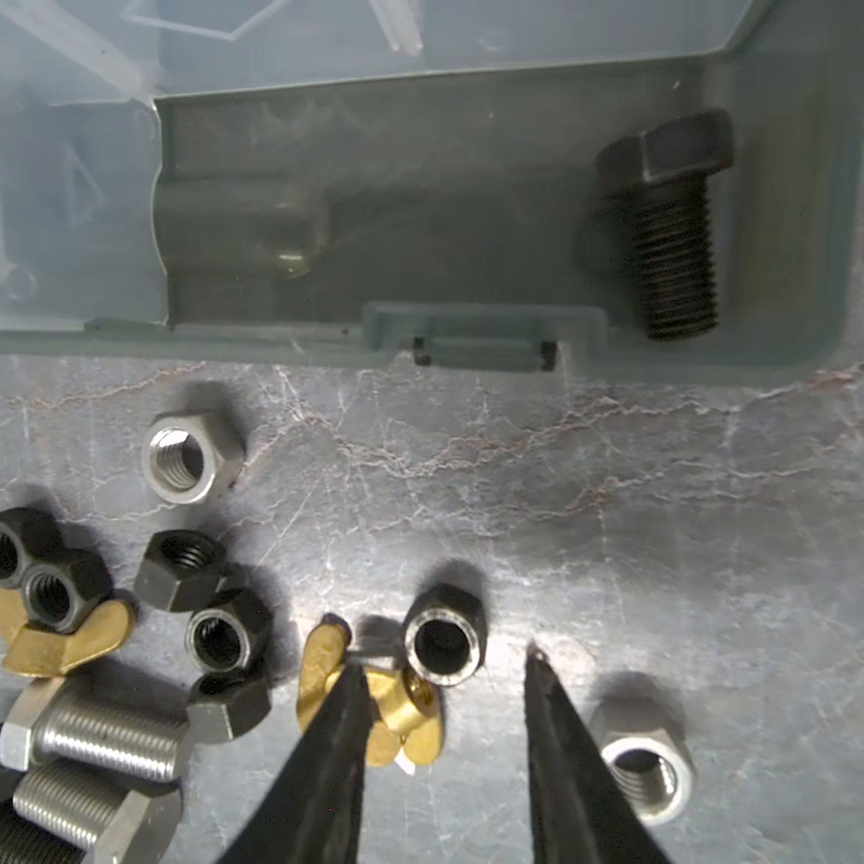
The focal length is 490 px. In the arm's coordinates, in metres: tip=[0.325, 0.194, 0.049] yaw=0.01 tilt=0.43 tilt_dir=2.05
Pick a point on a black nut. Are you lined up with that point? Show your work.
Black nut: at (445, 643)
Spot straight below the gripper: (477, 620)
Error right in the image ≈ -0.010 m
Error up in the image ≈ -0.011 m
Image right, in the arm's axes = (cos(yaw), sin(yaw)) = (cos(0.01), sin(0.01)) = (1.000, 0.010)
Image up, in the arm's axes = (-sin(yaw), cos(yaw)) = (-0.010, 1.000)
Move = error right · image right + error up · image up = -0.010 · (1.000, 0.010) + (-0.011) · (-0.010, 1.000) = (-0.010, -0.011) m
Goal = tip + move = (0.325, 0.194) + (-0.010, -0.011) = (0.315, 0.183) m
Distance to move = √((-0.010)² + (-0.011)²) = 0.015 m
Lined up (within 0.02 m)? 0.015 < 0.02, so yes
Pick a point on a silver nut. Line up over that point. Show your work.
Silver nut: at (643, 764)
Spot straight below the gripper: (477, 620)
Error right in the image ≈ 0.044 m
Error up in the image ≈ -0.037 m
Image right, in the arm's axes = (cos(yaw), sin(yaw)) = (cos(0.01), sin(0.01)) = (1.000, 0.010)
Image up, in the arm's axes = (-sin(yaw), cos(yaw)) = (-0.010, 1.000)
Move = error right · image right + error up · image up = 0.044 · (1.000, 0.010) + (-0.037) · (-0.010, 1.000) = (0.044, -0.037) m
Goal = tip + move = (0.325, 0.194) + (0.044, -0.037) = (0.369, 0.157) m
Distance to move = √(0.044² + (-0.037)²) = 0.057 m
Lined up to begin with (within 0.02 m)? 0.057 ≥ 0.02, so no
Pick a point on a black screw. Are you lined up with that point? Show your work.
Black screw: at (664, 224)
Spot straight below the gripper: (477, 620)
Error right in the image ≈ 0.039 m
Error up in the image ≈ 0.089 m
Image right, in the arm's axes = (cos(yaw), sin(yaw)) = (cos(0.01), sin(0.01)) = (1.000, 0.010)
Image up, in the arm's axes = (-sin(yaw), cos(yaw)) = (-0.010, 1.000)
Move = error right · image right + error up · image up = 0.039 · (1.000, 0.010) + 0.089 · (-0.010, 1.000) = (0.038, 0.089) m
Goal = tip + move = (0.325, 0.194) + (0.038, 0.089) = (0.363, 0.283) m
Distance to move = √(0.038² + 0.089²) = 0.097 m
Lined up (within 0.02 m)? 0.097 ≥ 0.02, so no
